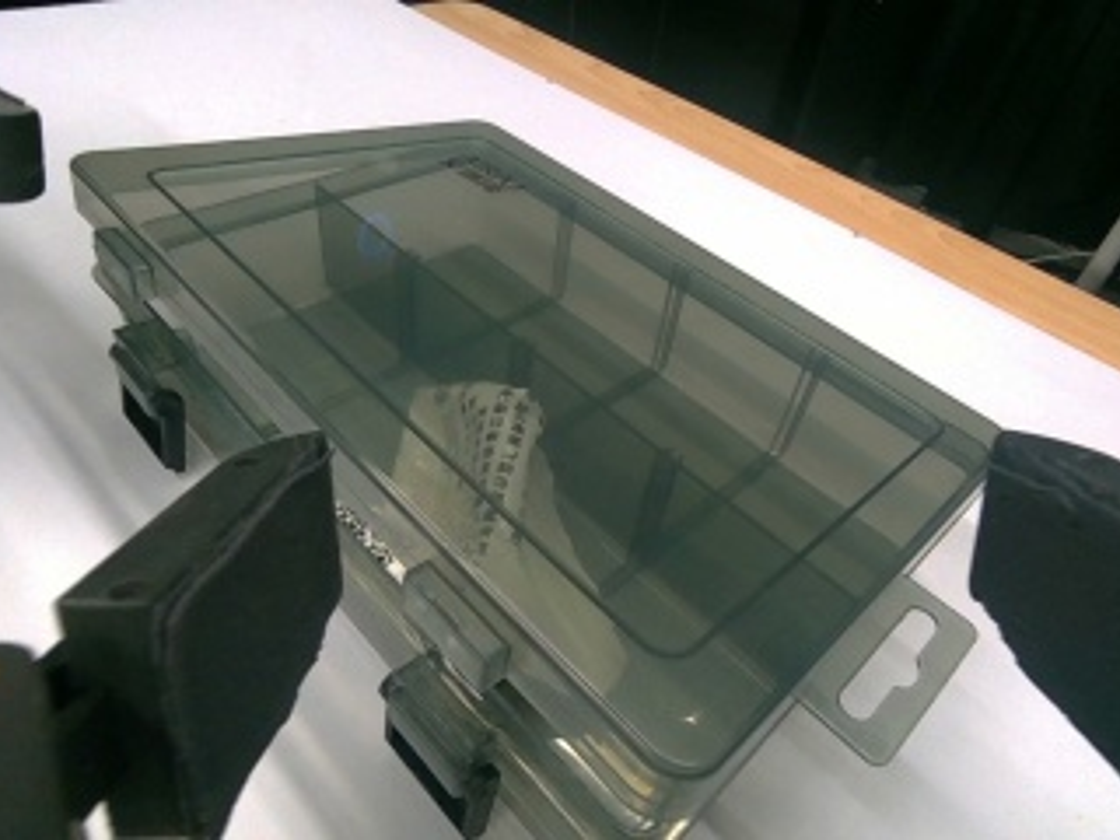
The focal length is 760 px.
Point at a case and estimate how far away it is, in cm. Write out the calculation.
Location: (652, 481)
Edges: (96, 251), (906, 730)
Size in the image = sqrt((906 - 96)^2 + (730 - 251)^2) = 941 px
Actual size: about 21.1 cm
Depth = focal length * actual size / size in the image = 760 * 21.1 / 941 = 17.0 cm
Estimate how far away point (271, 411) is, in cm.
14.9
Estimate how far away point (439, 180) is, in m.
0.257
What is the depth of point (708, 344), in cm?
23.0
